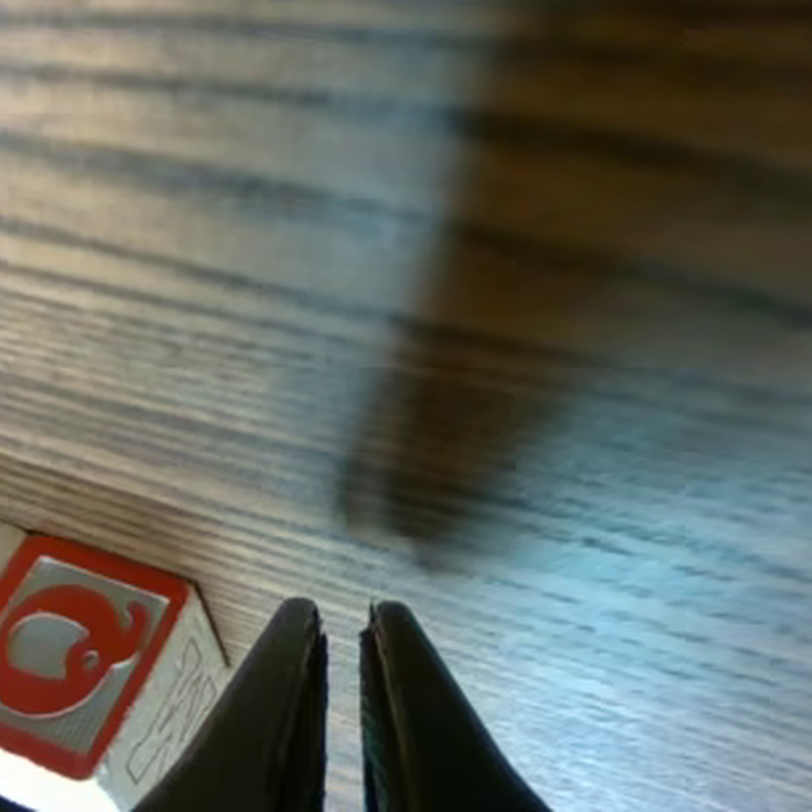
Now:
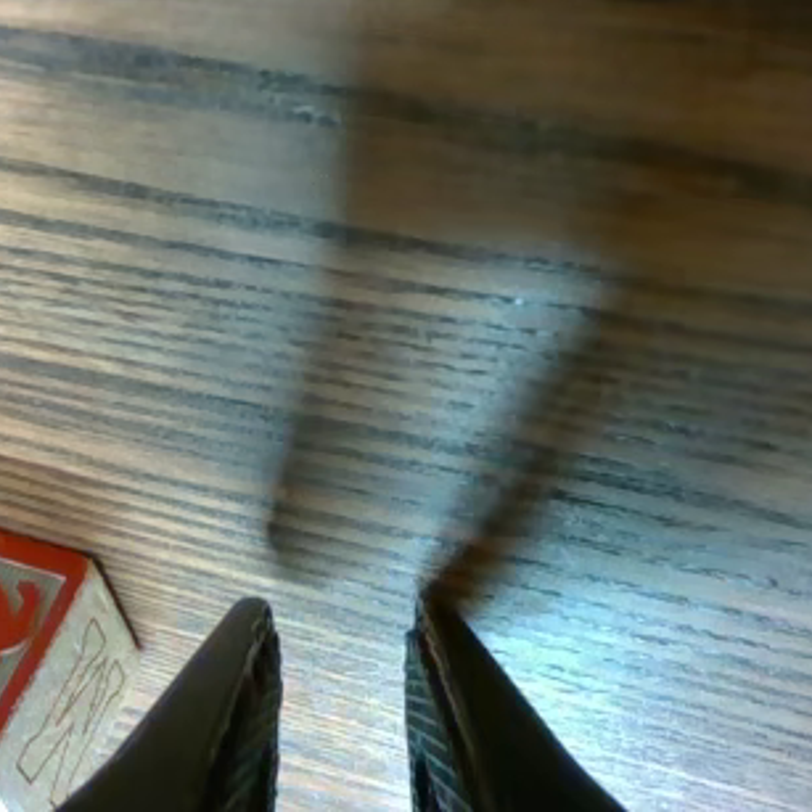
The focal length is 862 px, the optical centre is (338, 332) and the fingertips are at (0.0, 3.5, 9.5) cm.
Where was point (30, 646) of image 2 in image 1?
[139, 661]
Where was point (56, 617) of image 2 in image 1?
[162, 636]
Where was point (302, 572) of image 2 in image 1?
[362, 599]
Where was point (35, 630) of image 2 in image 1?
[143, 647]
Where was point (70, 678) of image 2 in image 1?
[171, 691]
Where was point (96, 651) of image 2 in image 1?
[193, 668]
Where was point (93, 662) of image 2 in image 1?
[191, 677]
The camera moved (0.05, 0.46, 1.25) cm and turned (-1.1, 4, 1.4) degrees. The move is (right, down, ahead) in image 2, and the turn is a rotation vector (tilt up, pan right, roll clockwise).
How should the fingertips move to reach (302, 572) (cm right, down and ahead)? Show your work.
Same point in image 1: (362, 599)
Lens distortion: small
With the camera's turn undone = (362, 599) rotated by (1.1, -4, -1.4) degrees = (308, 581)
Shift in y = 581 - 572 = 9 px, too small to triangulate
Depth ≈ 9.8 cm
Right of the camera = (x - centre x) * depth / focal length = (302 - 338) * 9.8 / 862 = -0.4 cm
Down from the camera = (y - centre y) * depth / focal length = (572 - 332) * 9.8 / 862 = 2.7 cm
Offset = (right, down, depth) - fingertips = (-0.4, 2.7, 9.8) - (0.0, 3.5, 9.5) = (-0.4, -0.8, 0.3) cm
Between the fingers? maybe
